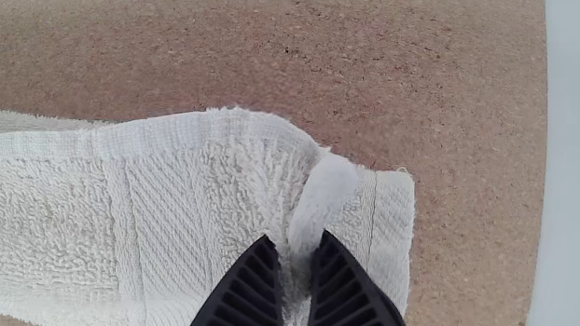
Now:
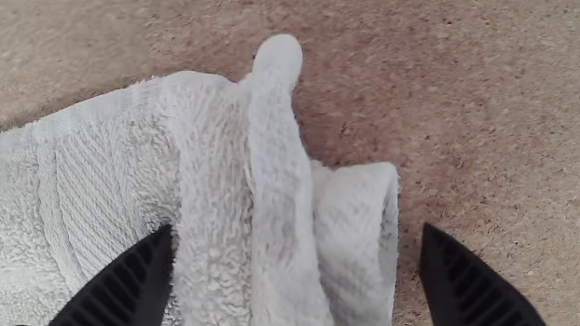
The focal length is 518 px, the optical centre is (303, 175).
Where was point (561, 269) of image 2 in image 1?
[483, 282]
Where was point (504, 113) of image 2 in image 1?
[462, 181]
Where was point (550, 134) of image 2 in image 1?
[487, 199]
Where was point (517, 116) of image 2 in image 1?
[469, 185]
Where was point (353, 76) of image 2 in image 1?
[385, 139]
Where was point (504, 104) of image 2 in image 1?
[463, 176]
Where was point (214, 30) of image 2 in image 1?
[315, 91]
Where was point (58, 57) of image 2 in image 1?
[212, 71]
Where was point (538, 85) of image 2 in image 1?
[485, 171]
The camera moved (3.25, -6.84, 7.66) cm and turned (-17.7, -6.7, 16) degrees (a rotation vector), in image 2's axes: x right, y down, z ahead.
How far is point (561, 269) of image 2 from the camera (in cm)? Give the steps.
Match in image 1: (483, 282)
Lens distortion: too large to triangulate
Depth by eye ≈ 12.2 cm
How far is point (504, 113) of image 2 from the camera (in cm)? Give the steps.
Match in image 1: (462, 181)
Lens distortion: too large to triangulate
Depth by eye ≈ 11.9 cm
